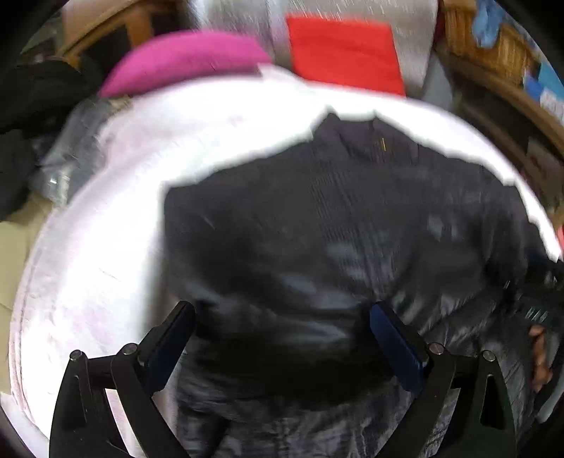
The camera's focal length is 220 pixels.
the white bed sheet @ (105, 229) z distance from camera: 209 mm.
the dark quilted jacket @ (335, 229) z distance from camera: 154 mm.
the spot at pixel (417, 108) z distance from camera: 438 mm.
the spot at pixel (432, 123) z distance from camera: 377 mm.
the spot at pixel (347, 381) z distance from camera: 103 mm.
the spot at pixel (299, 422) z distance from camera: 92 mm.
